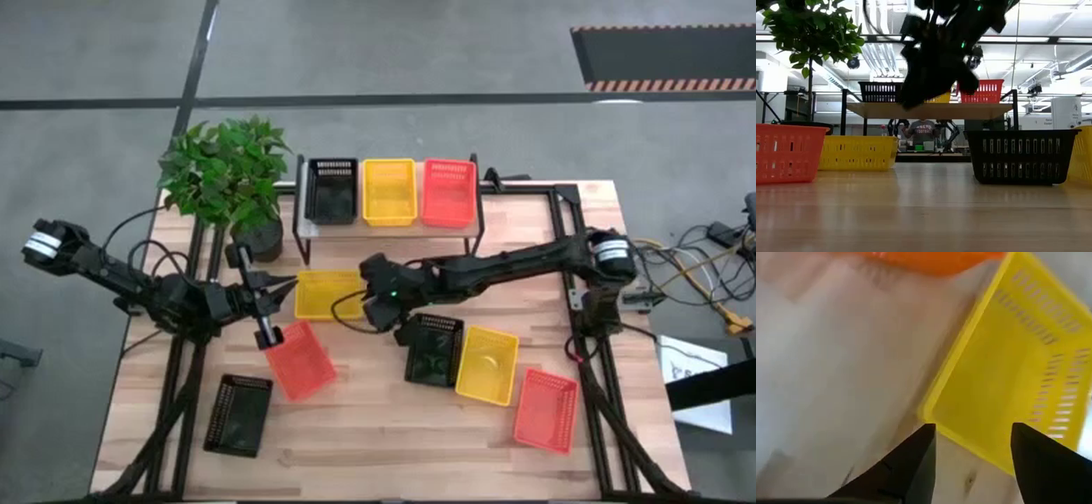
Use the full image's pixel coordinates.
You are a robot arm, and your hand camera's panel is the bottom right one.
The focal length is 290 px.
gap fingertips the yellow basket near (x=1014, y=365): 168 mm
